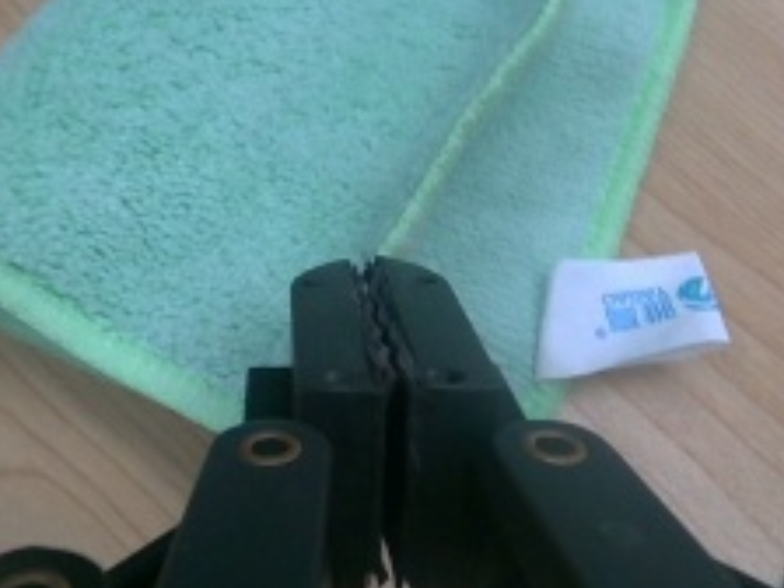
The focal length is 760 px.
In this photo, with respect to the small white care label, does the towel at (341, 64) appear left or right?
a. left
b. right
a.
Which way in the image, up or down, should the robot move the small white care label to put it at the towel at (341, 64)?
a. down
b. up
b.
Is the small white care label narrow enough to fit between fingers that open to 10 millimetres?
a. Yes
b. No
b.
